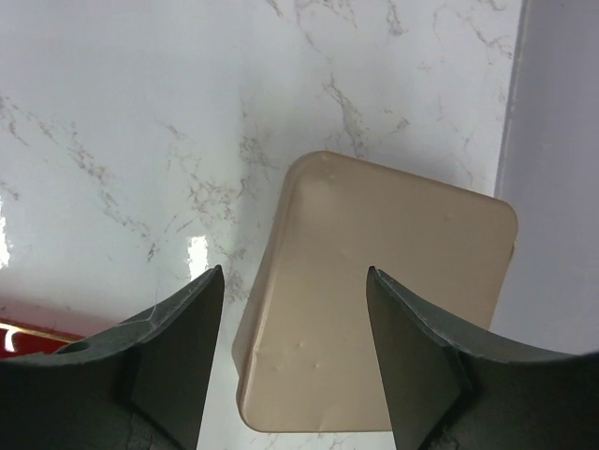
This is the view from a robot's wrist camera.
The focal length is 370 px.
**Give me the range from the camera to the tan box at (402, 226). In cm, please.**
24.0cm, roughly.

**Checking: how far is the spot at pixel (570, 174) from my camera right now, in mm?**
Depth: 339mm.

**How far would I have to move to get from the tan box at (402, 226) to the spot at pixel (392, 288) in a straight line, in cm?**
Just about 13.0cm.

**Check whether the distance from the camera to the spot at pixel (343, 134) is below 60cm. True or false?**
True

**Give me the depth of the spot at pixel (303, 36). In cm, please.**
The spot at pixel (303, 36) sits about 26.2cm away.

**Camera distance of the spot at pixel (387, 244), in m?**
It's 0.239m away.

